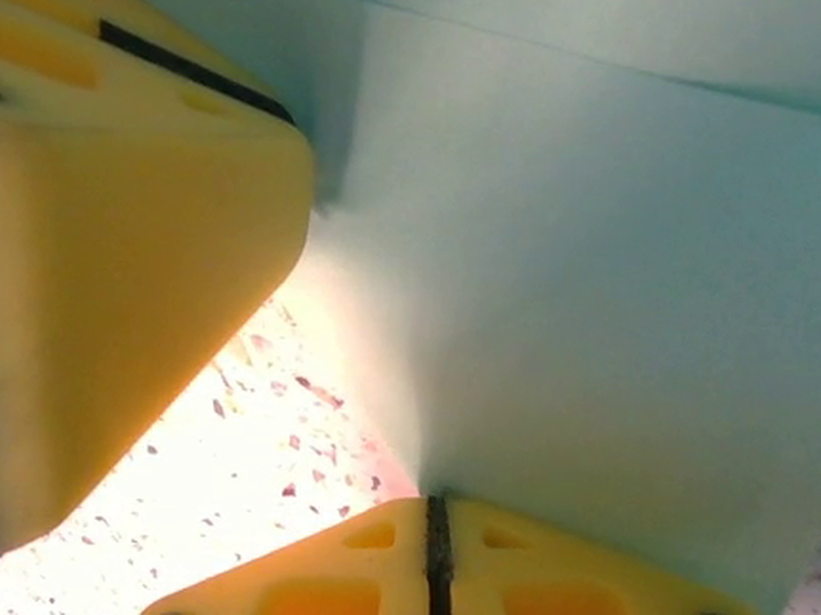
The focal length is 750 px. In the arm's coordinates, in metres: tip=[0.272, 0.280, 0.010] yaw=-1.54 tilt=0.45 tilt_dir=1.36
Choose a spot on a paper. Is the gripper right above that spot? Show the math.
Paper: pixel (637, 235)
Going straight down, the gripper lands at: (447, 527)
Error right in the picture ≈ 0.020 m
Error up in the picture ≈ 0.042 m
Picture right, in the arm's axes = (cos(yaw), sin(yaw)) = (cos(-1.54), sin(-1.54)) = (0.031, -1.000)
Picture up, in the arm's axes = (-sin(yaw), cos(yaw)) = (1.000, 0.031)
Move = error right · picture right + error up · picture up = 0.020 · (0.031, -1.000) + 0.042 · (1.000, 0.031) = (0.043, -0.019) m
New position = tip + move = (0.272, 0.280) + (0.043, -0.019) = (0.315, 0.261) m
Length of the move = √(0.043² + (-0.019)²) = 0.047 m
Lined up (within 0.02 m)? 0.047 ≥ 0.02, so no
